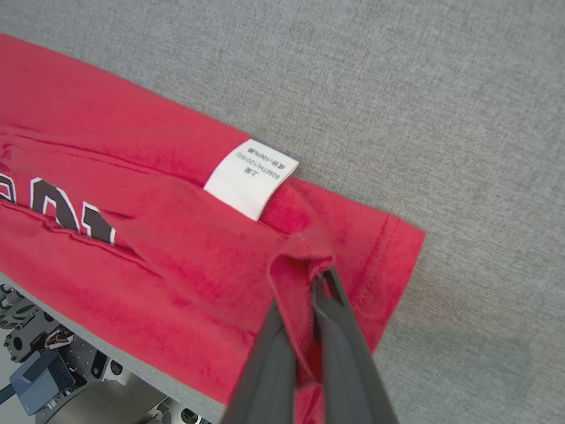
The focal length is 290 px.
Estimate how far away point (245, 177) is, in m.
0.13
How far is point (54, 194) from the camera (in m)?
0.17
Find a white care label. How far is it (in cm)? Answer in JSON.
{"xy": [251, 177], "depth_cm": 12.6}
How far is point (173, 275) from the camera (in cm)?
14.0
